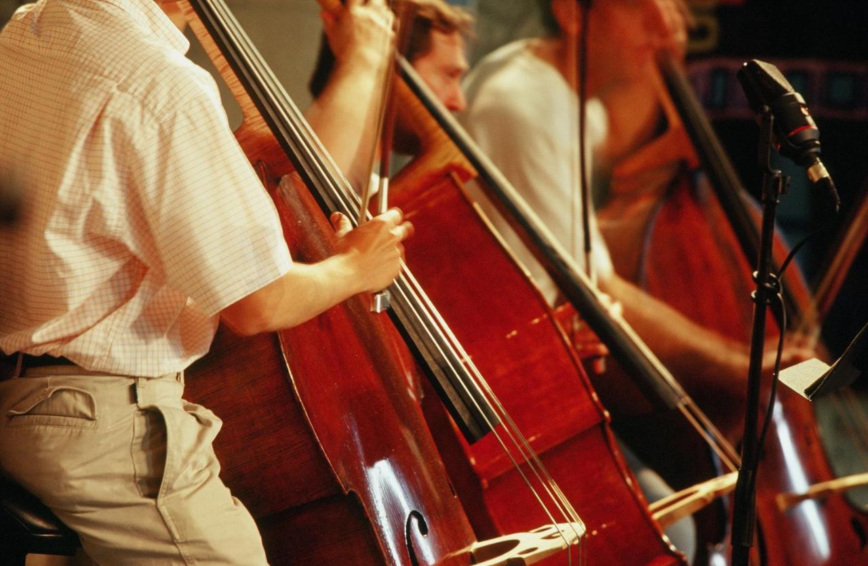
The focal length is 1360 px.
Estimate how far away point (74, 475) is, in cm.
177.9
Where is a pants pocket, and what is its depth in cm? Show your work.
Pixel: (55, 409)
Edges: (6, 411), (95, 406)
Size in pixels = √((95 - 6)² + (411 - 406)²) = 89 px
Physical size ≈ 11.9 cm
Depth = focal length · physical size / size in pixels = 1360 · 11.9 / 89 = 181.8 cm
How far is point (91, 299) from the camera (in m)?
1.793
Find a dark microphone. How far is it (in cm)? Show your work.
Pixel: (786, 120)
Edges: (750, 61), (839, 207)
Size in pixels = √((839 - 750)² + (207 - 61)²) = 171 px
Physical size ≈ 24.4 cm
Depth = focal length · physical size / size in pixels = 1360 · 24.4 / 171 = 194.1 cm
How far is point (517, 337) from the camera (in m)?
2.323
